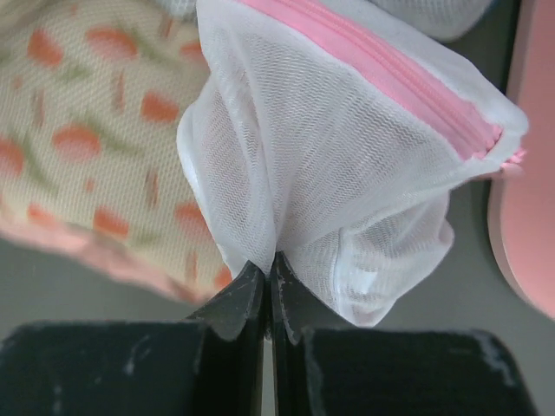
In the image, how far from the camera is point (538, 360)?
27.6cm

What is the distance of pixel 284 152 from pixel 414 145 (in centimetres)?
5.5

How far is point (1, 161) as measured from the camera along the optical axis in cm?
20.4

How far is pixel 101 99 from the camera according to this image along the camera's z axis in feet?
0.65

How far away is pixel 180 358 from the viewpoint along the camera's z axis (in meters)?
0.03

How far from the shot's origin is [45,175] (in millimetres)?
203

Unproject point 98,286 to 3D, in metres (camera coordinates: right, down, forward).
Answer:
(-0.143, 0.060, 0.270)

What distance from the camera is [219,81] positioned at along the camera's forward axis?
5.53 inches

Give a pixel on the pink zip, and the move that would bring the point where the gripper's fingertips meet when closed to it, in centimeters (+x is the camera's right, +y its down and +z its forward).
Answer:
(399,78), offset (5.5, -7.6, -0.7)

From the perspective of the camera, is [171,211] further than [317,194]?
Yes

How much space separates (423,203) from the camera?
0.17m

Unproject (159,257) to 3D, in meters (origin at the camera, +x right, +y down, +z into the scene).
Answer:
(-0.076, 0.030, 0.217)

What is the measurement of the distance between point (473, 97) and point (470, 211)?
0.14 metres

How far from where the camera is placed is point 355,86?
137 millimetres

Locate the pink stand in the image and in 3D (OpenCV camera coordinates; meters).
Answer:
[530,173], at (0.178, -0.026, 0.236)

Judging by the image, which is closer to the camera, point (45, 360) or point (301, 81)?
point (45, 360)

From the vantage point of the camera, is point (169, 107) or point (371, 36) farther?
point (169, 107)

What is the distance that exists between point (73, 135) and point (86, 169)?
0.071 feet

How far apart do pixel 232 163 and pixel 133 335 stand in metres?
0.11
